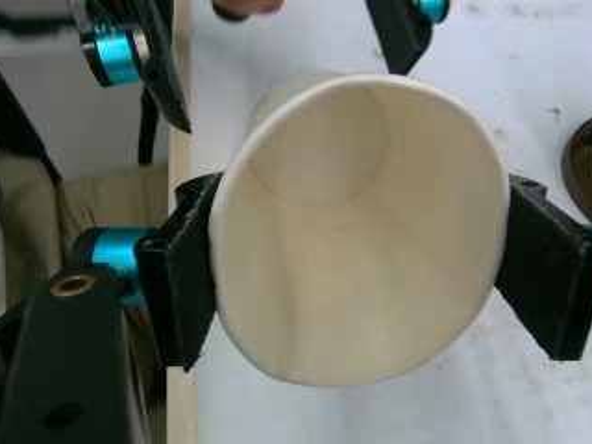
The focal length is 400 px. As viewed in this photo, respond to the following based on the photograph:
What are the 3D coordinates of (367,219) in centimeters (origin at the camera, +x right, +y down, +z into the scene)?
(2.5, -0.1, 14.1)

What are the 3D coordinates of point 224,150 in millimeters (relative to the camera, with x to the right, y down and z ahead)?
(-47, -47, 270)

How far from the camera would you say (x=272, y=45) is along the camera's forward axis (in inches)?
12.69

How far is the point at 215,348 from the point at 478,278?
14.8 centimetres

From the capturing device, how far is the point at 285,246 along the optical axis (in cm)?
13.0

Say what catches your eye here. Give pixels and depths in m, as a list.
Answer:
- cup [356, 269]: 0.124 m

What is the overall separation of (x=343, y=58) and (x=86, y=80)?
3.986 ft

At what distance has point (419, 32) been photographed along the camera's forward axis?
0.14m

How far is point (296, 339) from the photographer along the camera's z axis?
101mm

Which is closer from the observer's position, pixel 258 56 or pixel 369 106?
pixel 369 106

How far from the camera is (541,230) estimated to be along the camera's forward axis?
79 millimetres

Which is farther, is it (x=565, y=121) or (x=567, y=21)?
(x=567, y=21)

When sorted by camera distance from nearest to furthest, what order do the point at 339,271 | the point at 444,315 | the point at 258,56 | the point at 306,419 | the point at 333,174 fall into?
the point at 444,315
the point at 339,271
the point at 333,174
the point at 306,419
the point at 258,56

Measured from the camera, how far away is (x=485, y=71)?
300mm

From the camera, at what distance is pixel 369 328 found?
0.11 meters

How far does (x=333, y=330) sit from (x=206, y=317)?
0.04 metres

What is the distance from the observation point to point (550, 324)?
0.08 metres

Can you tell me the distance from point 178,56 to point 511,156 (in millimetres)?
257
